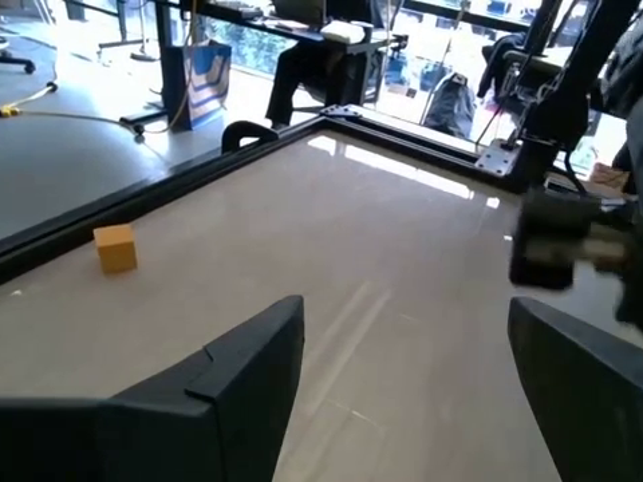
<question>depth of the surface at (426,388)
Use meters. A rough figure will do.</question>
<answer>0.34 m</answer>
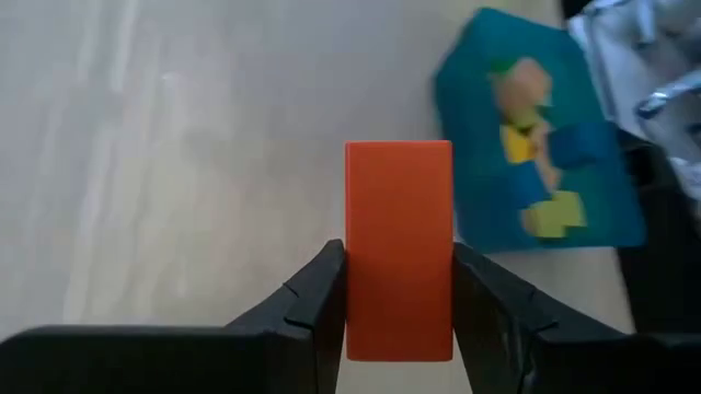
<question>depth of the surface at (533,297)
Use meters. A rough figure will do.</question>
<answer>0.07 m</answer>
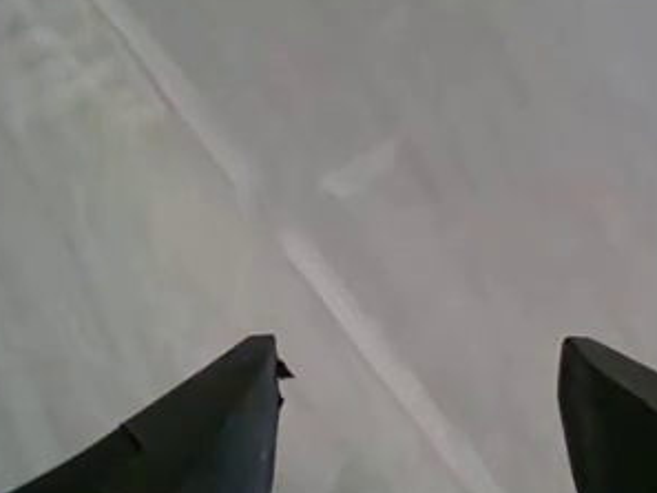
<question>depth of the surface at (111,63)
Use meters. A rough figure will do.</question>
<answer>0.22 m</answer>
